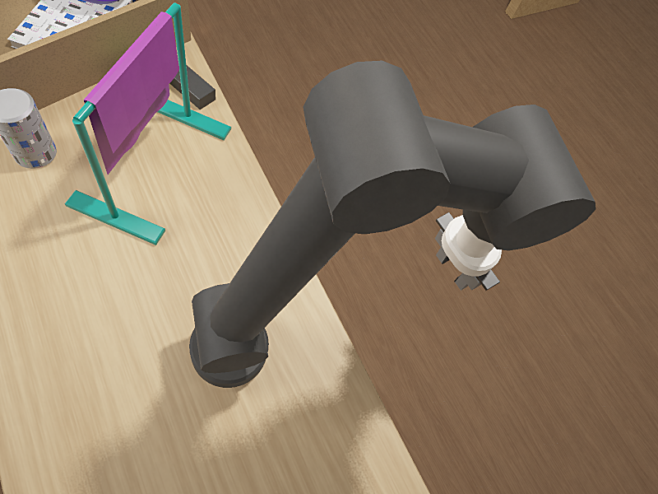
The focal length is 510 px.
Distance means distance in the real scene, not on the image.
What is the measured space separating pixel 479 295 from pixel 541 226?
128.4 centimetres

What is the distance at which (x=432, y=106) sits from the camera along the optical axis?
200.3 centimetres

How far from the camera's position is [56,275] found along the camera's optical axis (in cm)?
77.2

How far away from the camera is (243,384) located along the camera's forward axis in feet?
2.423

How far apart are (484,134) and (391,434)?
50.9 centimetres

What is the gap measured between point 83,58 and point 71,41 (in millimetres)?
42

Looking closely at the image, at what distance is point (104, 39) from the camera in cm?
88.7

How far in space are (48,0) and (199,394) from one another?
2.683 feet

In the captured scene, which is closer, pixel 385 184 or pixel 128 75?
pixel 385 184

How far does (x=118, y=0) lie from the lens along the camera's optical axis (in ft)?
3.345

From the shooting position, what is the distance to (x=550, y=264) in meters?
1.760

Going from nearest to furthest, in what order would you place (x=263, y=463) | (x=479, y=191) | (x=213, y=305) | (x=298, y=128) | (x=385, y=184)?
1. (x=385, y=184)
2. (x=479, y=191)
3. (x=213, y=305)
4. (x=263, y=463)
5. (x=298, y=128)

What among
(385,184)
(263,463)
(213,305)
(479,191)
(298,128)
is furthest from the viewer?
(298,128)

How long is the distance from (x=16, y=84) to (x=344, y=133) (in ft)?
2.417

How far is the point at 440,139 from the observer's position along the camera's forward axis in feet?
1.202

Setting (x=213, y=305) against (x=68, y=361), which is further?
(x=68, y=361)

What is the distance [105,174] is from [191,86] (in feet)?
0.747

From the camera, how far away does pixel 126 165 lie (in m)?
0.878

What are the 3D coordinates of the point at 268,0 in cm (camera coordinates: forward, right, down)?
(211.5, -25.1, -102.3)

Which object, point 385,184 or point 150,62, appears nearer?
point 385,184

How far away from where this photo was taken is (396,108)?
345 millimetres

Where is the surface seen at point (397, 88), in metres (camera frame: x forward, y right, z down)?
(0.357, 0.048, -0.111)

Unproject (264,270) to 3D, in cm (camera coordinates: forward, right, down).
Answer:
(49.0, -6.2, 2.3)
